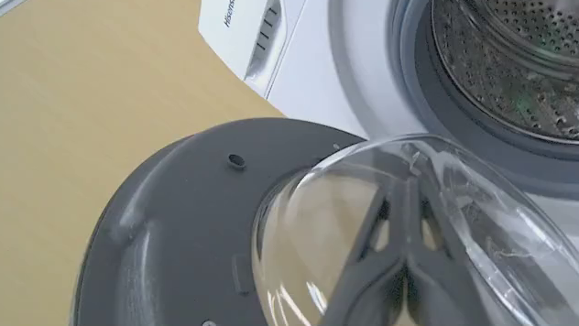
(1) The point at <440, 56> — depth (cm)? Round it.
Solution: about 50 cm
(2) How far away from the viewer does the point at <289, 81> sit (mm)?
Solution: about 601 mm
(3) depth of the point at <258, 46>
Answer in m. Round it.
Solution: about 0.60 m
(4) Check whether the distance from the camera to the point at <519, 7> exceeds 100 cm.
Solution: no
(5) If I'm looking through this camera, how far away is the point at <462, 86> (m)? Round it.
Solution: about 0.53 m
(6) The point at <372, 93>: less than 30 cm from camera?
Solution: no
